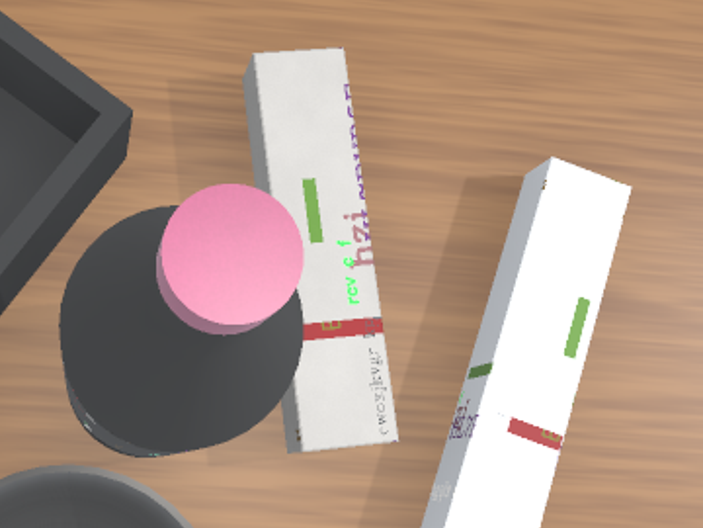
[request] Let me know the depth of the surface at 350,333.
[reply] 50.6 centimeters
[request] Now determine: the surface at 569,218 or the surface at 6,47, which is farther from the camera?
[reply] the surface at 569,218
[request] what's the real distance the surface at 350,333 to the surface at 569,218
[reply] 12.2 centimeters
